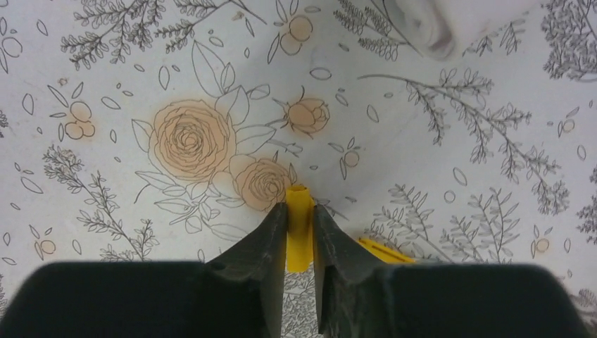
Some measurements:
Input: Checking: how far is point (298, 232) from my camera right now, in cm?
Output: 14.7 centimeters
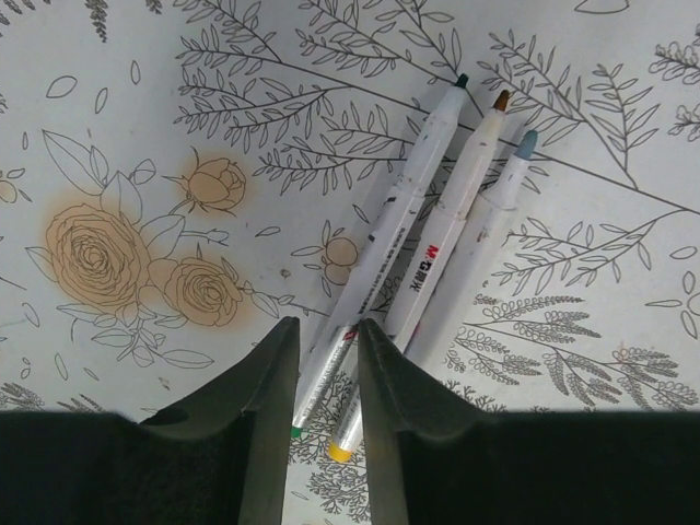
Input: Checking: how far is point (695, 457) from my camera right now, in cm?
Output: 3.3 centimeters
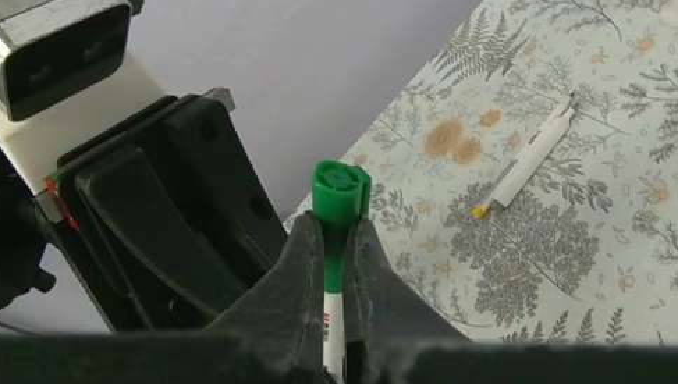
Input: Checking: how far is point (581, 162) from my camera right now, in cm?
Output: 47.5 centimeters
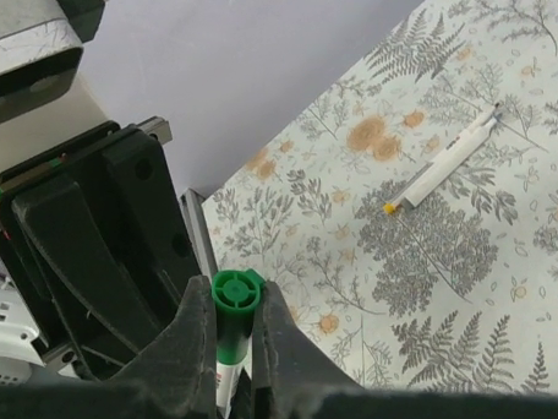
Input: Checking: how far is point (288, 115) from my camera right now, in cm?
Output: 73.3 centimeters
